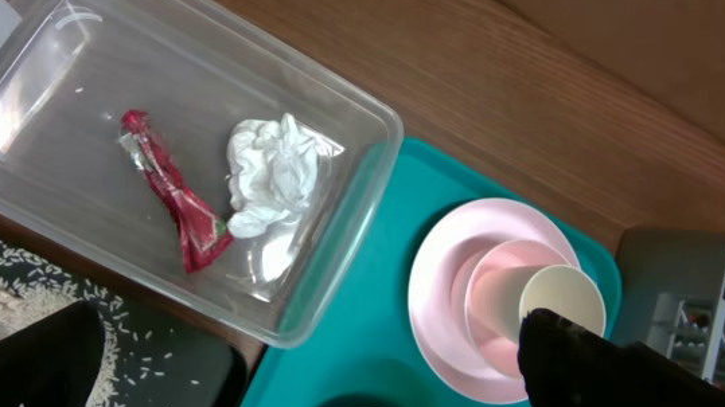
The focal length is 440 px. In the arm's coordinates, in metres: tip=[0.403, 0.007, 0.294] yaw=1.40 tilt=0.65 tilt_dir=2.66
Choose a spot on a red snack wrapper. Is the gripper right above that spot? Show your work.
Red snack wrapper: pixel (206, 237)
Where the gripper would land: (234, 260)
Offset right in the picture ≈ -0.024 m
Offset up in the picture ≈ 0.020 m
Picture right, in the arm's axes = (cos(yaw), sin(yaw)) = (cos(1.40), sin(1.40)) = (0.170, 0.985)
Picture up, in the arm's axes = (-sin(yaw), cos(yaw)) = (-0.985, 0.170)
Move = offset right * picture right + offset up * picture up = -0.024 * (0.170, 0.985) + 0.020 * (-0.985, 0.170) = (-0.024, -0.020) m
New position = tip + move = (0.403, 0.007) + (-0.024, -0.020) = (0.379, -0.013) m
Distance to move = sqrt((-0.024)^2 + (-0.020)^2) = 0.031 m
Lined up (within 0.02 m)? 0.031 >= 0.02, so no
